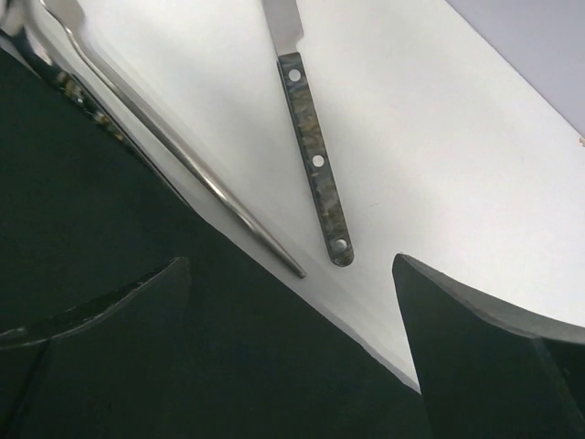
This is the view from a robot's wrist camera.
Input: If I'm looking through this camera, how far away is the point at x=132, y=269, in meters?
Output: About 0.176 meters
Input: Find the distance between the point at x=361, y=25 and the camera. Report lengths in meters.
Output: About 0.197 meters
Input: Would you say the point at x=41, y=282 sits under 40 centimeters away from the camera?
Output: Yes
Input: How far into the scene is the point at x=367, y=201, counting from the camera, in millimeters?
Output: About 199 millimeters
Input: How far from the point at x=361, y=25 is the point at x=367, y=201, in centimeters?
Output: About 9.8 centimeters
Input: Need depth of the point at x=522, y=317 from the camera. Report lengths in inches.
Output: About 3.2 inches
